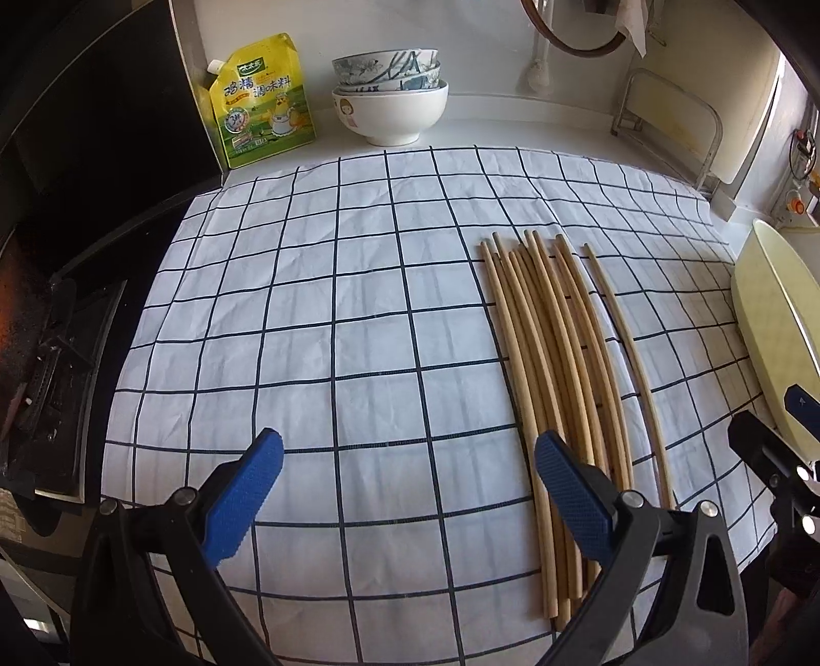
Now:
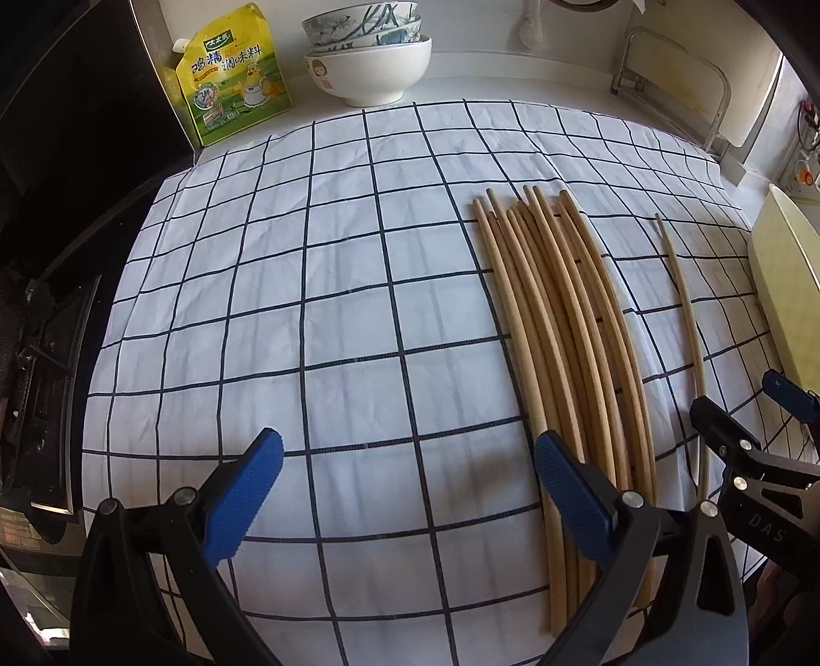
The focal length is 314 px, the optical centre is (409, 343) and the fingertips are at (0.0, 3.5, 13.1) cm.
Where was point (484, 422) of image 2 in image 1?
[485, 427]
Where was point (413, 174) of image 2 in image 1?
[429, 215]
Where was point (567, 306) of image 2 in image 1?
[556, 335]
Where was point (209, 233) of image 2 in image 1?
[242, 254]
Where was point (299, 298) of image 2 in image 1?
[330, 319]
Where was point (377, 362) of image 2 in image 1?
[398, 376]
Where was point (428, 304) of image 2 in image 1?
[440, 330]
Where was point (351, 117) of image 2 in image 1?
[374, 156]
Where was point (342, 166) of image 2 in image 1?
[366, 204]
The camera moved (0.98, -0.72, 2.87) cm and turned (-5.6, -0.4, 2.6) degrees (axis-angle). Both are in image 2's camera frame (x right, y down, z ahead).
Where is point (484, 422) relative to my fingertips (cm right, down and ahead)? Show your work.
Same point in image 1: (485, 427)
Lens distortion: small
With the camera's turn undone = (485, 427) rotated by (5.6, 0.4, -2.6) degrees = (489, 391)
Disparity in y = 391 - 422 = -31 px
Pixels from centre = 391 - 343 = 48 px
Depth = (focal length · move down - pixels from centre · move ahead) / disparity = (314 · (-0.72) - 48 · 2.87) / (-31) = (-226.08 - 137.76) / (-31) = -363.84 / (-31) = 11.7 cm
Right of the camera ≈ 2.9 cm
Down from the camera ≈ 3.1 cm
Offset = (right, down, depth) - fingertips = (2.9, 3.1, 11.7) - (0.0, 3.5, 13.1) = (2.9, -0.4, -1.4) cm
Would closing now pinch that exact spot? maybe
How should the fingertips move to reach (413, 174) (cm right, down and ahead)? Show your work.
Same point in image 1: (429, 215)
Lens distortion: too large to triangulate
Depth ≈ 19.8 cm
Right of the camera ≈ 0.3 cm
Down from the camera ≈ -11.9 cm
Offset = (right, down, depth) - fingertips = (0.3, -11.9, 19.8) - (0.0, 3.5, 13.1) = (0.3, -15.4, 6.7) cm
Would closing now pinch that exact spot? no
